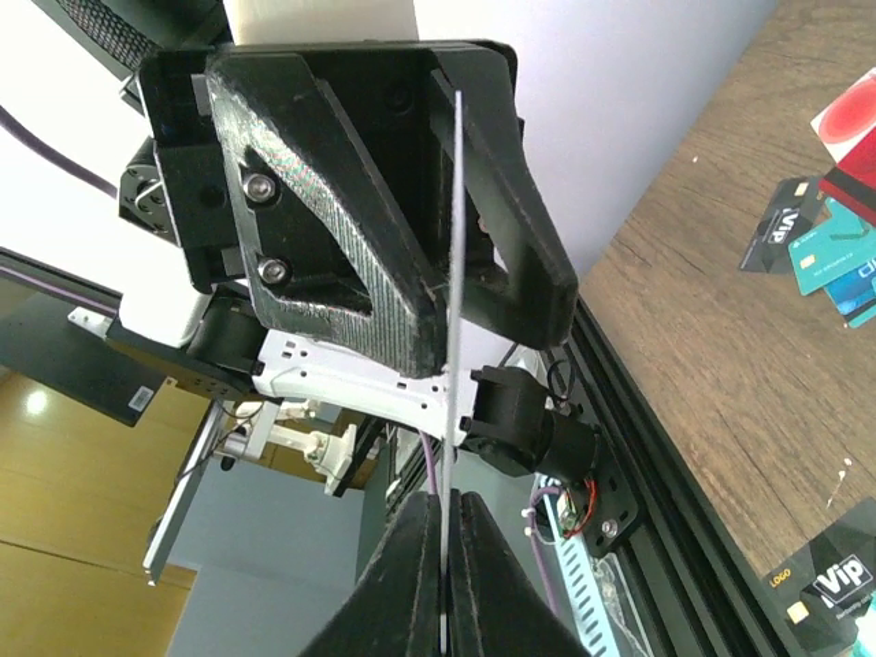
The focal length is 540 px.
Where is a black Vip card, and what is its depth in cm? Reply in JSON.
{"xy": [795, 205], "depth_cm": 42.9}
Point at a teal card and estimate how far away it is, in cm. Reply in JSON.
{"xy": [841, 242], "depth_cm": 37.8}
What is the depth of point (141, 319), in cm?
40.1
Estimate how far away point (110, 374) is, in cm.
81.2
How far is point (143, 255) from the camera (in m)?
0.335
